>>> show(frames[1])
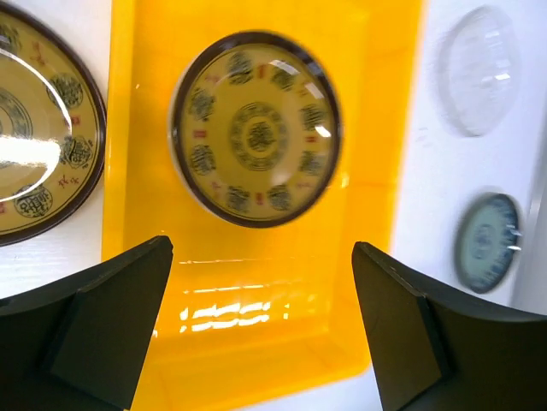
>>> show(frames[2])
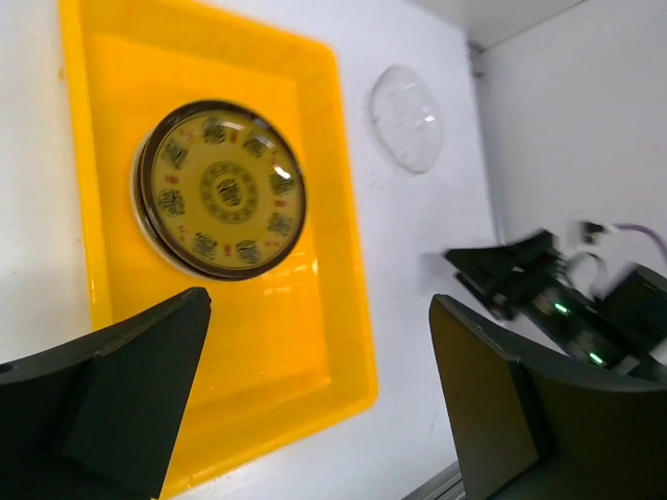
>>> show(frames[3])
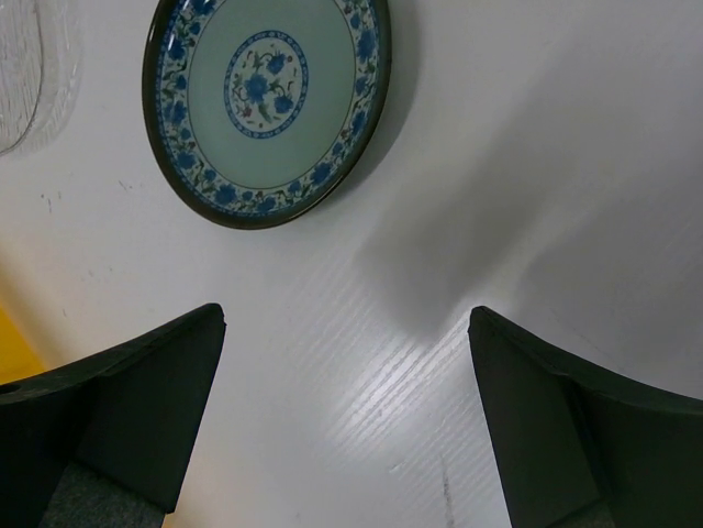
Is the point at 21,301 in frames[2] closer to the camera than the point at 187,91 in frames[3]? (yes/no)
no

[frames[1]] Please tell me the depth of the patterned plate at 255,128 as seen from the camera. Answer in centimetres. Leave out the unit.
27.4

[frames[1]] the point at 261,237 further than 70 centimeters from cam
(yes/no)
no

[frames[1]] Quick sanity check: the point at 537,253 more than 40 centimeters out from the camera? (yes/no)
yes

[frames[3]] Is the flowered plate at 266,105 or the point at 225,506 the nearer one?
flowered plate at 266,105

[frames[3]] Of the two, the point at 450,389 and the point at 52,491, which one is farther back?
point at 450,389

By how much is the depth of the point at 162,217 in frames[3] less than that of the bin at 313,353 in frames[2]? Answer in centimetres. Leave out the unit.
17.3

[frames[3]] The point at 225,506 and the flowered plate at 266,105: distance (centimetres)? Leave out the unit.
23.1

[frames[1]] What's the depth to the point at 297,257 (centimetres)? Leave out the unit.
34.1

